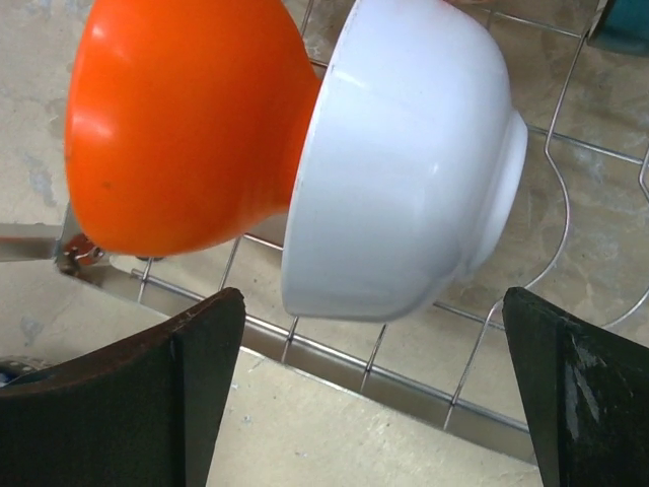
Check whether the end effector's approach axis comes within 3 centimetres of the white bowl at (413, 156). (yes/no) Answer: no
